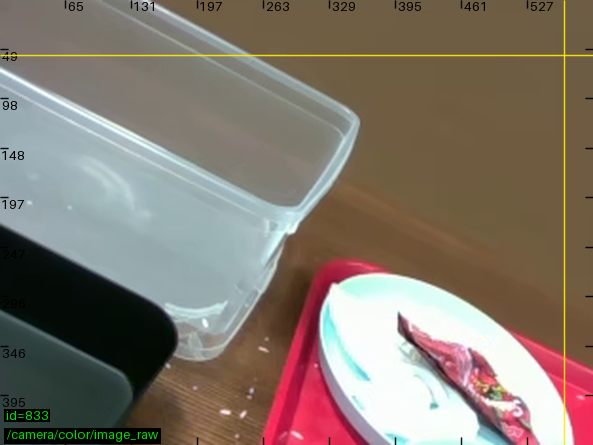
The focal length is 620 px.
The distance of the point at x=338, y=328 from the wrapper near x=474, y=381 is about 3.8 in.
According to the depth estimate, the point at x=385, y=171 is 24.2 in from the camera.
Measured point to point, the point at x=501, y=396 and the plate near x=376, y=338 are 3.7 in apart.
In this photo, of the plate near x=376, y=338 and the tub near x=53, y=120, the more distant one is the plate.
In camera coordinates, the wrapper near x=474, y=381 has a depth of 15.1 in.
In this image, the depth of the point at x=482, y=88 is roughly 21.9 in.
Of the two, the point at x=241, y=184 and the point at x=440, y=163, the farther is the point at x=440, y=163.
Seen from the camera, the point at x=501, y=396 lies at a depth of 15.5 in.
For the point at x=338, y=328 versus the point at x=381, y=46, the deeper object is the point at x=381, y=46.
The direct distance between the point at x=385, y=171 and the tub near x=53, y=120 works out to 14.6 in.
